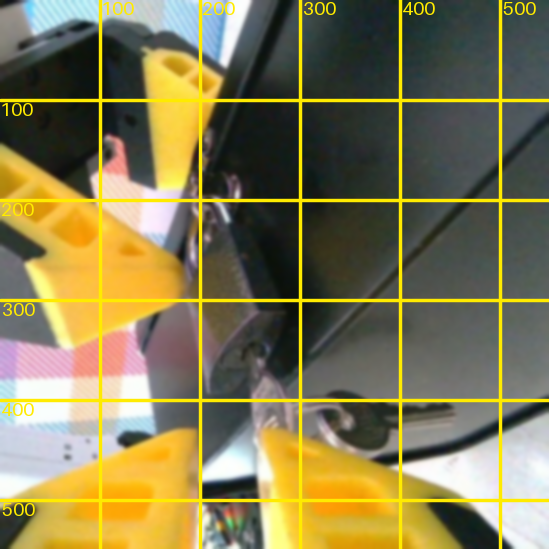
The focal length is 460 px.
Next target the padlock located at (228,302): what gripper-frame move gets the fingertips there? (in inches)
0 inches right / 1 inch up / 1 inch forward
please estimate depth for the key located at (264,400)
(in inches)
4 inches
